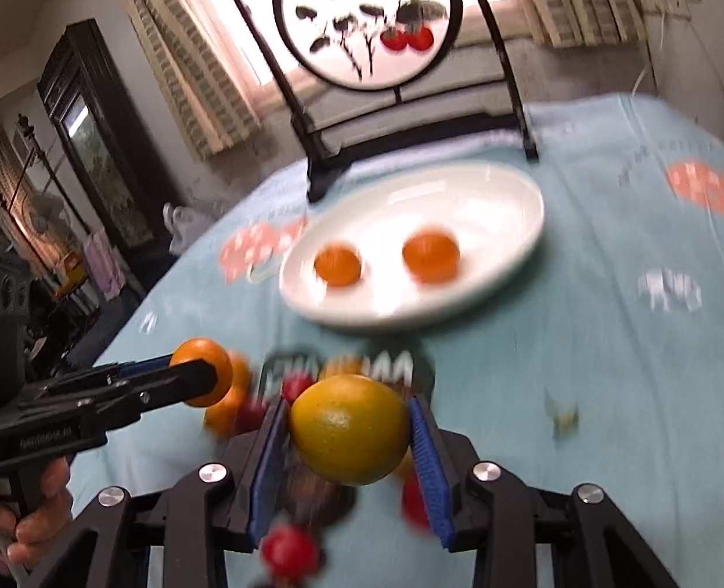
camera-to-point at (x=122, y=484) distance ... 230 mm
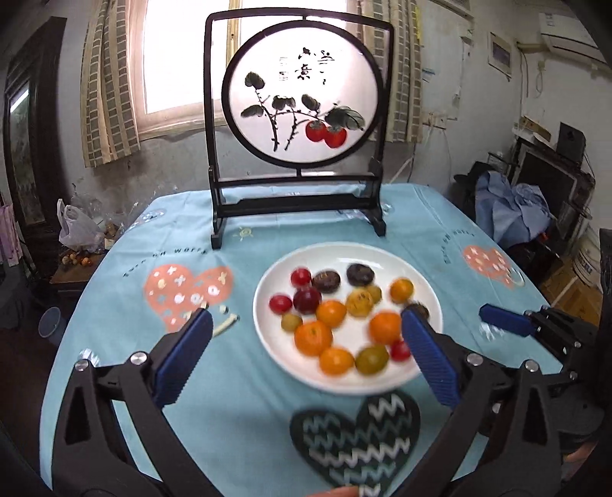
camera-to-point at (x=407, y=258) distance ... 420 mm
